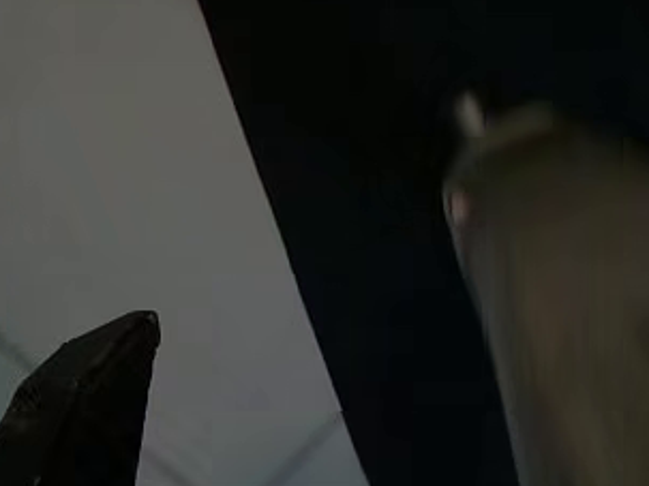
(1) Which object lies further away from the lens, the point at (20, 328) or the point at (123, 397)? Reply in plain English.
Solution: Looking at the point at (20, 328) and the point at (123, 397), the one further back is the point at (20, 328).
(2) Which object lies further away from the lens, the point at (266, 311) or the point at (114, 478)? Reply in plain English.
Solution: Looking at the point at (266, 311) and the point at (114, 478), the one further back is the point at (266, 311).
(3) Which object lies further away from the lens, the point at (217, 161) or the point at (73, 356)? Reply in plain English.
Solution: Looking at the point at (217, 161) and the point at (73, 356), the one further back is the point at (217, 161).
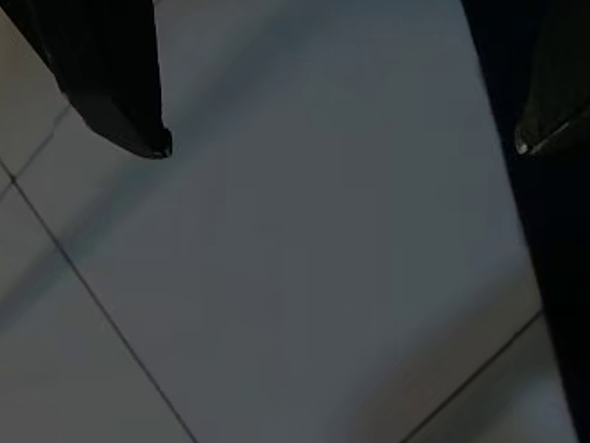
(4) Which object lies further away from the lens, the point at (74, 280) or the point at (544, 384)? Reply in plain English.
Solution: Looking at the point at (74, 280) and the point at (544, 384), the one further back is the point at (74, 280).
(5) Which object lies further away from the lens, the point at (54, 250) or the point at (555, 26)? Reply in plain English.
Solution: Looking at the point at (54, 250) and the point at (555, 26), the one further back is the point at (54, 250).
(6) Which object lies further away from the lens, the point at (506, 345) or the point at (576, 54)? Reply in plain English.
Solution: Looking at the point at (506, 345) and the point at (576, 54), the one further back is the point at (506, 345).
